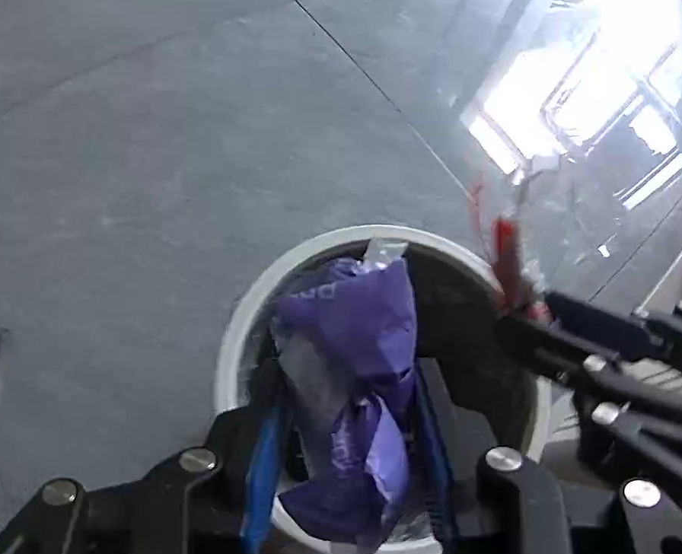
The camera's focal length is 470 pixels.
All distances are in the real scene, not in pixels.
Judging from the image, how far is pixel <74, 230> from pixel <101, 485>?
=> 33.6 cm
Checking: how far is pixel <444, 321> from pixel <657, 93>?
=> 109.7 cm
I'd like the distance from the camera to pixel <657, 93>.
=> 98.2 cm
